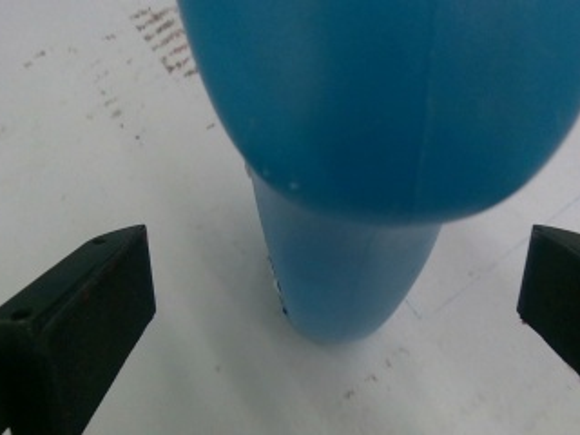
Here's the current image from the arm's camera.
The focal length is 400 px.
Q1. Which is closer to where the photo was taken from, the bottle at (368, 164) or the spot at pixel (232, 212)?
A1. The bottle at (368, 164)

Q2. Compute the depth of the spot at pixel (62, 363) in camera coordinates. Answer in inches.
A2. 2.5 inches

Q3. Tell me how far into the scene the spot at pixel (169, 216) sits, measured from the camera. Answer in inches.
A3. 8.0 inches

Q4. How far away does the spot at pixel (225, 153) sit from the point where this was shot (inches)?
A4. 8.5 inches

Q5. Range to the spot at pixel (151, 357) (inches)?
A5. 6.9 inches

